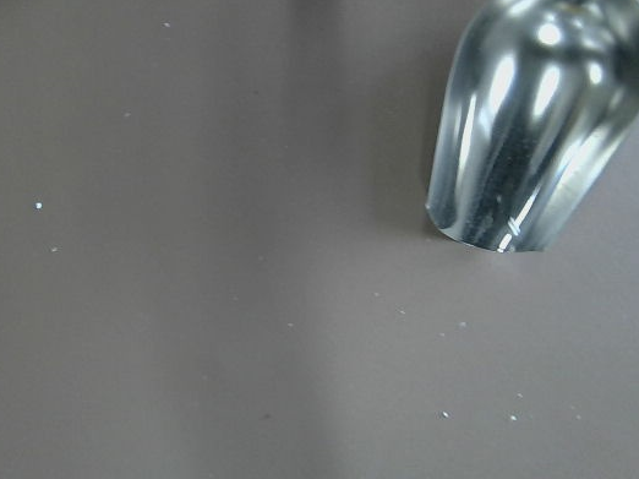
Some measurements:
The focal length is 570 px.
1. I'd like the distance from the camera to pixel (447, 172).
301 mm or so.
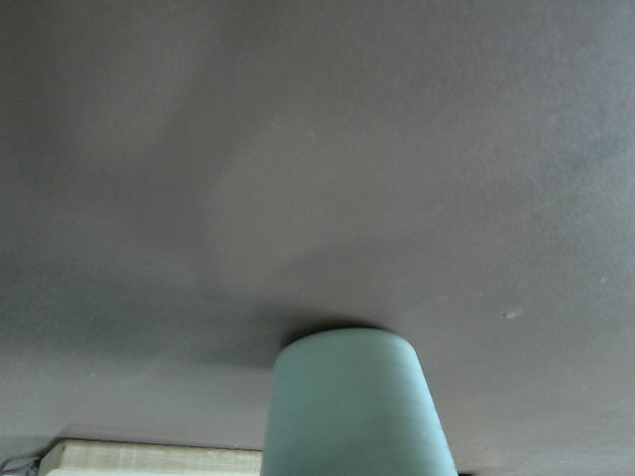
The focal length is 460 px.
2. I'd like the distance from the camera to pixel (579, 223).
129 mm or so.
